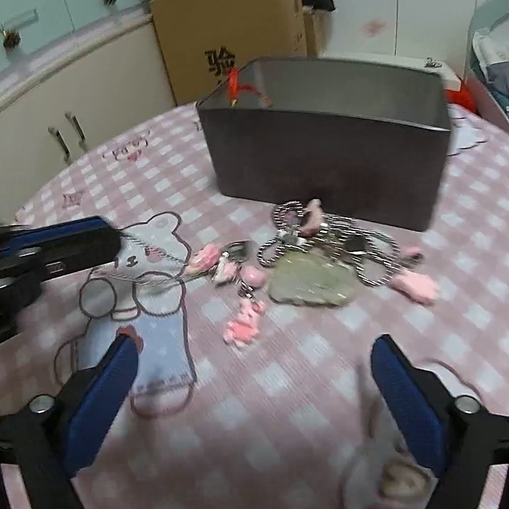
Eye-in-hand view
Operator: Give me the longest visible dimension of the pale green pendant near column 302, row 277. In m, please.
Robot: 0.046 metres.
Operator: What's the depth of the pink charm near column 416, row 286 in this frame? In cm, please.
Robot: 14.7 centimetres.
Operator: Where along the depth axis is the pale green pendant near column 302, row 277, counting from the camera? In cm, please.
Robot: 16.2 centimetres.
